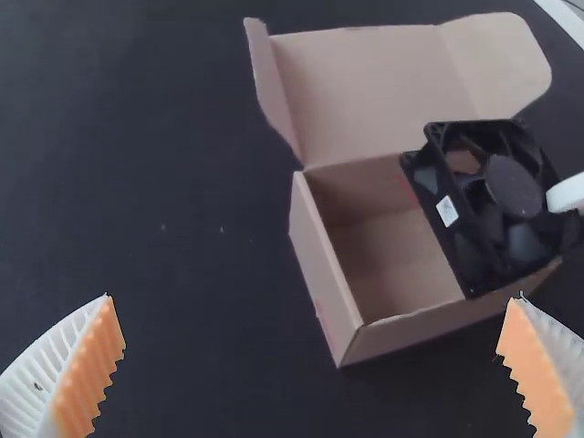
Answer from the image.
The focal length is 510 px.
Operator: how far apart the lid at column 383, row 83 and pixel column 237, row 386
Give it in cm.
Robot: Around 26.6 cm.
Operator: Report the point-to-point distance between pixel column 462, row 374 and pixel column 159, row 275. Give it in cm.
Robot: Around 26.3 cm.
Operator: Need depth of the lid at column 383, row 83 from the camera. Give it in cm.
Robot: Around 39.6 cm.
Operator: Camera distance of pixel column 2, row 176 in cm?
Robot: Around 43.5 cm.
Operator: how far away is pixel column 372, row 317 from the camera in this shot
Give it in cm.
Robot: Around 40.1 cm.
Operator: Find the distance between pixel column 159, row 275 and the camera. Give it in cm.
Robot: Around 40.1 cm.
